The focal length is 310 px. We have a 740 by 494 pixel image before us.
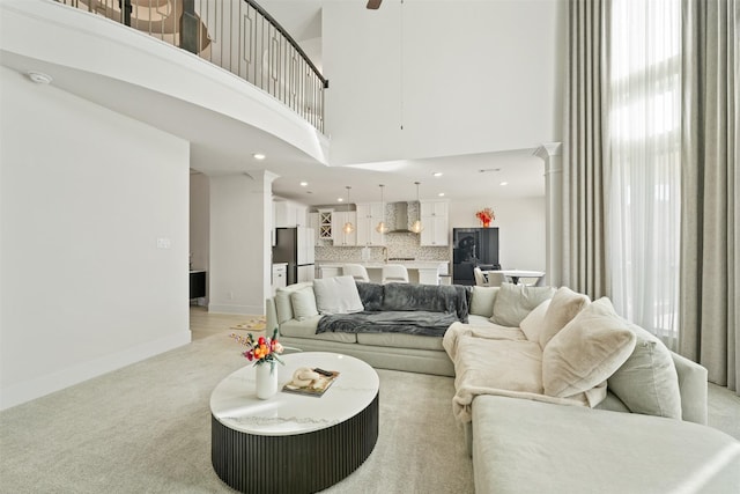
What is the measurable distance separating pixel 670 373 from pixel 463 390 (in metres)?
0.94

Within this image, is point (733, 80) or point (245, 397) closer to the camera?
point (245, 397)

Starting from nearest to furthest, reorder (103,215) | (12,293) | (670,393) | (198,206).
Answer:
(670,393)
(12,293)
(103,215)
(198,206)

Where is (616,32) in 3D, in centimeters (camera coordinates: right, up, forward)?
(281, 243, 349)

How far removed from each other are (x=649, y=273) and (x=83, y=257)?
5550 millimetres

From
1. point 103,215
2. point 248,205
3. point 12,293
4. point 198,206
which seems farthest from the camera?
point 198,206

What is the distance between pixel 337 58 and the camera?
16.2 feet

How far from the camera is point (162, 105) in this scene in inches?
116

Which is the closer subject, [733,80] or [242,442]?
[242,442]

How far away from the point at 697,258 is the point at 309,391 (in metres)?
3.56

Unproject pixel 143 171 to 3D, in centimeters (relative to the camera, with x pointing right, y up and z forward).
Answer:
(-253, 84, 344)

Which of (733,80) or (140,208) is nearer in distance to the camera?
(733,80)

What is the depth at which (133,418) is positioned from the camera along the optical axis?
2166 millimetres

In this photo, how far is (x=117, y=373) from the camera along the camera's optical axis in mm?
2998

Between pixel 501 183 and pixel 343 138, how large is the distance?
342cm

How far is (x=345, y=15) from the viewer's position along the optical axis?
4.89m

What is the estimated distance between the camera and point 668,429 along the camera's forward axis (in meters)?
1.26

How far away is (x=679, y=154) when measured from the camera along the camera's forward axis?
2.93 meters

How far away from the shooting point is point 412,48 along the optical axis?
4516 mm

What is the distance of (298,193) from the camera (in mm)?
7418

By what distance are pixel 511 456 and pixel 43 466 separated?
2.42m

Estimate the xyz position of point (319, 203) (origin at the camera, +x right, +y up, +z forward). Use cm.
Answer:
(-144, 126, 877)

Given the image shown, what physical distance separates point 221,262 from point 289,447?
495 cm
